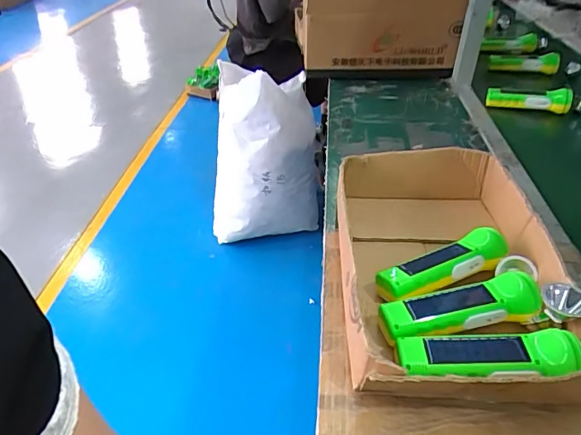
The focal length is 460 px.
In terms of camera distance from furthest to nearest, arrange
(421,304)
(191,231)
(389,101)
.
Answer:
(191,231)
(389,101)
(421,304)

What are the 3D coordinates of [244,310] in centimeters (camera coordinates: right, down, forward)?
(-16.1, 32.6, 162.1)

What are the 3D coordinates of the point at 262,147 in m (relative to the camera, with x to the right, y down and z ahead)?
(-0.098, -0.244, 1.599)

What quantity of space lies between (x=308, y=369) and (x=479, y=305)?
36.85 inches

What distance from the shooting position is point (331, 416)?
0.42 metres

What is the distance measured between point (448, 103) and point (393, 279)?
698 mm

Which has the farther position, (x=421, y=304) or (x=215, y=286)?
(x=215, y=286)

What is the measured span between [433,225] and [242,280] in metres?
1.03

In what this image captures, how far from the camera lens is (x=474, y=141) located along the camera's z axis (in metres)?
0.90

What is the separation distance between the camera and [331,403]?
43.5 centimetres

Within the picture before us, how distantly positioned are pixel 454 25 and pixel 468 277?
78.1cm

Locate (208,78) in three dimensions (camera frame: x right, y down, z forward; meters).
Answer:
(-0.480, -0.813, 2.702)

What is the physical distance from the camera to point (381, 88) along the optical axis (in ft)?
3.64

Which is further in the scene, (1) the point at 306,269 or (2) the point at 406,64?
(1) the point at 306,269

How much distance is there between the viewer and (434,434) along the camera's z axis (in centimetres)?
41.5

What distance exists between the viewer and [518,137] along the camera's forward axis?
3.634 feet

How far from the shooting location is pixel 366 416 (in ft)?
1.40

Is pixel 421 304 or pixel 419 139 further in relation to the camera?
pixel 419 139

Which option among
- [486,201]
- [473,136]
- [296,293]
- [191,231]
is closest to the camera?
[486,201]

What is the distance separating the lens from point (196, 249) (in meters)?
1.75

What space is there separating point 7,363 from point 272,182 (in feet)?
4.76

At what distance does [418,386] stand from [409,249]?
0.21 metres

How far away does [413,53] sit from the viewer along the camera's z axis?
1.14 metres
